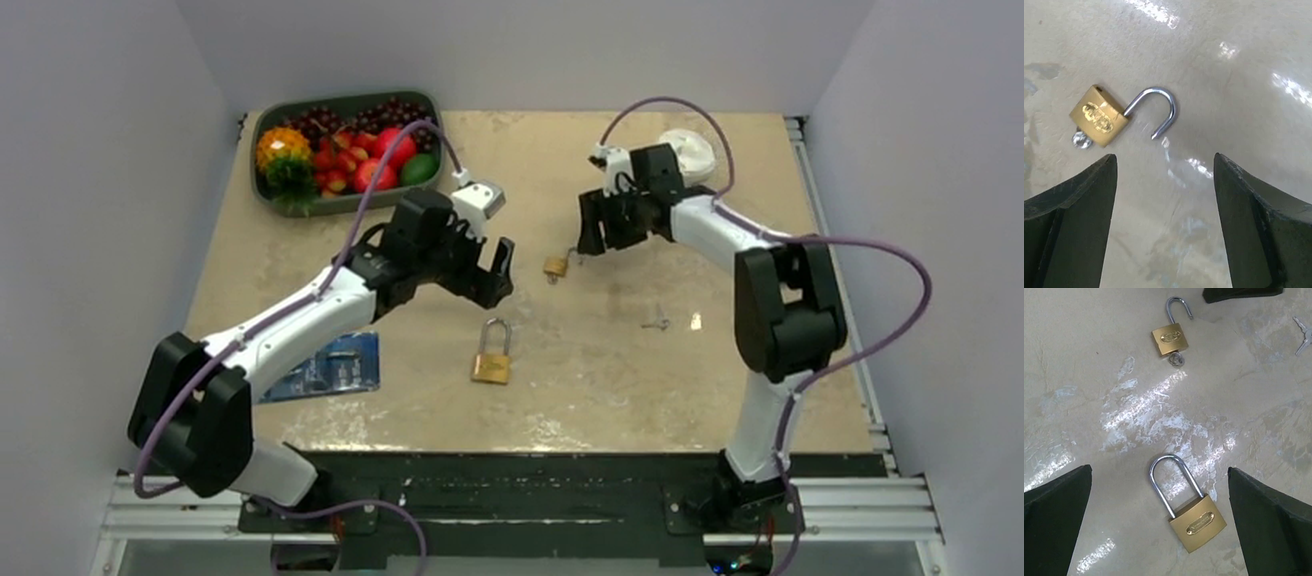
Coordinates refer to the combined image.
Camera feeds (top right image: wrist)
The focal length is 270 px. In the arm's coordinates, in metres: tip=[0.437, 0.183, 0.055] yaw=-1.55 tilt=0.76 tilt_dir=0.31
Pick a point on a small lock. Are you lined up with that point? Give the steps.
Small lock: at (1101, 123)
Going straight down, the gripper lands at: (1182, 142)
Gap right in the image ≈ -0.057 m
Gap up in the image ≈ 0.013 m
Image right, in the arm's axes = (cos(yaw), sin(yaw)) = (cos(-1.55), sin(-1.55)) = (0.021, -1.000)
Image up, in the arm's axes = (-sin(yaw), cos(yaw)) = (1.000, 0.021)
Move = gap right · image right + gap up · image up = -0.057 · (0.021, -1.000) + 0.013 · (1.000, 0.021) = (0.012, 0.057) m
Target = tip + move = (0.437, 0.183) + (0.012, 0.057) = (0.449, 0.240) m
Distance to move = √(0.012² + 0.057²) = 0.058 m
Lined up (within 0.02 m)? 0.058 ≥ 0.02, so no
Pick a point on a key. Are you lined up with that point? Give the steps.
Key: at (1081, 141)
Going straight down, the gripper lands at: (1182, 142)
Gap right in the image ≈ -0.082 m
Gap up in the image ≈ -0.004 m
Image right, in the arm's axes = (cos(yaw), sin(yaw)) = (cos(-1.55), sin(-1.55)) = (0.021, -1.000)
Image up, in the arm's axes = (-sin(yaw), cos(yaw)) = (1.000, 0.021)
Move = gap right · image right + gap up · image up = -0.082 · (0.021, -1.000) + (-0.004) · (1.000, 0.021) = (-0.006, 0.082) m
Target = tip + move = (0.437, 0.183) + (-0.006, 0.082) = (0.431, 0.265) m
Distance to move = √((-0.006)² + 0.082²) = 0.082 m
Lined up (within 0.02 m)? 0.082 ≥ 0.02, so no
